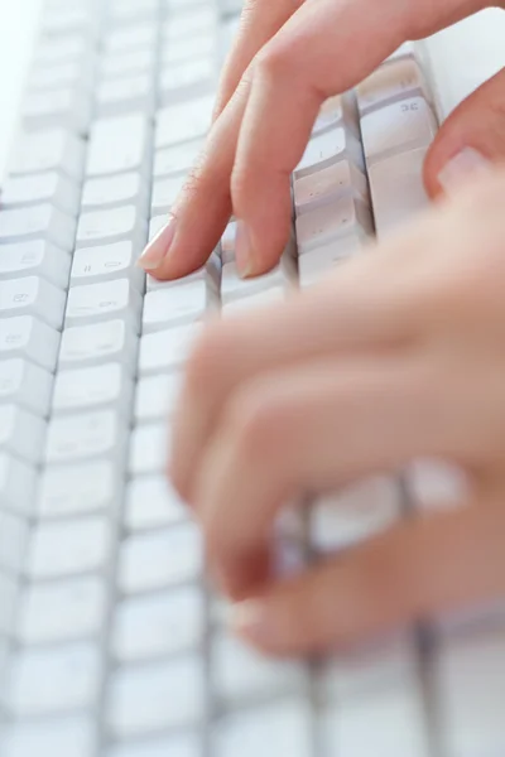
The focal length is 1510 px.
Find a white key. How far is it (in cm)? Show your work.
Position in the image: (157, 697)
Endpoints: (106, 715), (203, 680)
Span in the image = √((203 - 106)² + (715 - 680)²) = 103 px
True span ≈ 1.8 cm
Depth = focal length · true span / span in the image = 1510 · 1.8 / 103 = 26.4 cm
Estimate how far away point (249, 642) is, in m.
0.255
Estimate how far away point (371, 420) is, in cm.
23.7
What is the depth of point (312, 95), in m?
0.355
